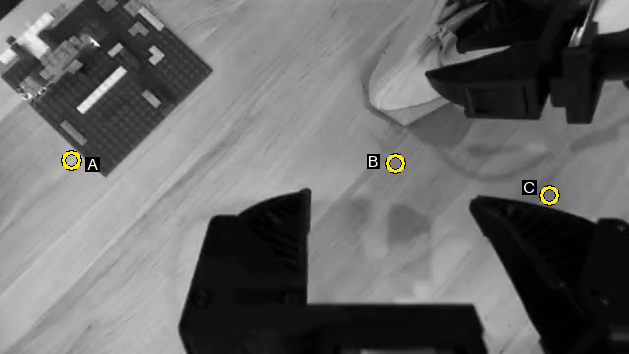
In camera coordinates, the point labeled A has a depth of 37.8 cm.
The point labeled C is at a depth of 38.5 cm.
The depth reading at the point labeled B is 38.6 cm.
